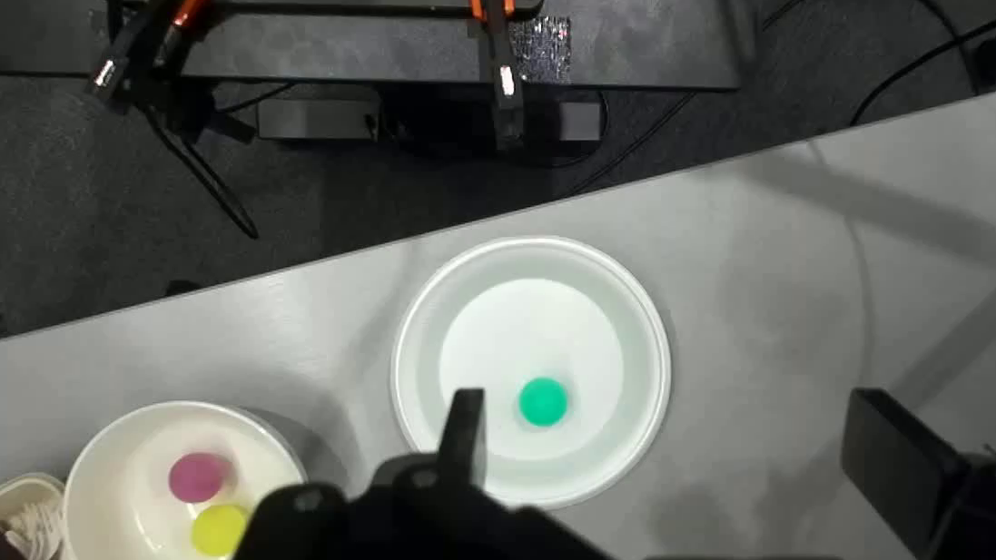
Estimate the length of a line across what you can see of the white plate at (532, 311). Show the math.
Real size ≈ 22.1 cm
Edges: (418, 295), (652, 438)
Size in pixels = √((652 − 418)² + (438 − 295)²) = 274 px
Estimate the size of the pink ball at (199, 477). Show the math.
Real size ≈ 3.8 cm
Edges: (199, 453), (199, 502)
Size in pixels = 502 − 453 = 49 px
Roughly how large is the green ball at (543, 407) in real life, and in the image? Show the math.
Real size ≈ 3.9 cm
Edges: (543, 378), (543, 427)
Size in pixels = 427 − 378 = 49 px
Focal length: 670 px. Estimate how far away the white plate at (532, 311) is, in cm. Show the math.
Distance = focal length × real size ÷ size in pixels = 670 × 22.1 ÷ 274 = 54.0 cm
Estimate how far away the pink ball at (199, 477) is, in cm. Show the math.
Distance = focal length × real size ÷ size in pixels = 670 × 3.8 ÷ 49 = 52.0 cm
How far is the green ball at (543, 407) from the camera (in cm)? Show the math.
Distance = focal length × real size ÷ size in pixels = 670 × 3.9 ÷ 49 = 53.3 cm
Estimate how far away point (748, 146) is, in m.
1.322
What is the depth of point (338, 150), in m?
1.276
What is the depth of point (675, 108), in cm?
130.8
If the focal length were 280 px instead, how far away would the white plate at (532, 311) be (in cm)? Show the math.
Distance = focal length × real size ÷ size in pixels = 280 × 22.1 ÷ 274 = 22.6 cm
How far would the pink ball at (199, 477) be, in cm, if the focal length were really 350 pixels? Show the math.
Distance = focal length × real size ÷ size in pixels = 350 × 3.8 ÷ 49 = 27.1 cm
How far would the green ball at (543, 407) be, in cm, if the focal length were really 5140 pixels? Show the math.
Distance = focal length × real size ÷ size in pixels = 5140 × 3.9 ÷ 49 = 409.1 cm
